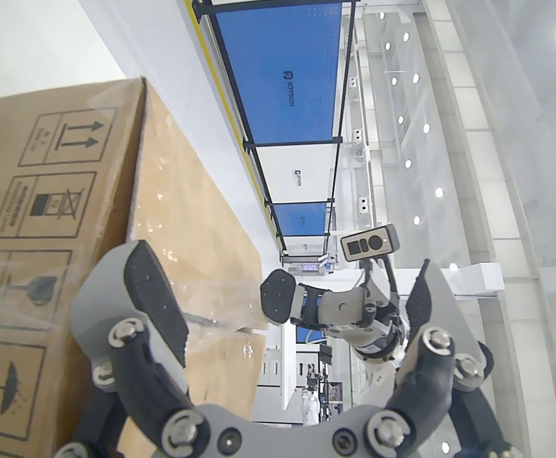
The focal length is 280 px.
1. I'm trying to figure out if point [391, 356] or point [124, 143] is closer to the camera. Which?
point [124, 143]
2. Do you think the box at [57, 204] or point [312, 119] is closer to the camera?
box at [57, 204]
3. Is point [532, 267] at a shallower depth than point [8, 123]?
Nope.
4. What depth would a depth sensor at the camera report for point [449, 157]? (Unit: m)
6.00
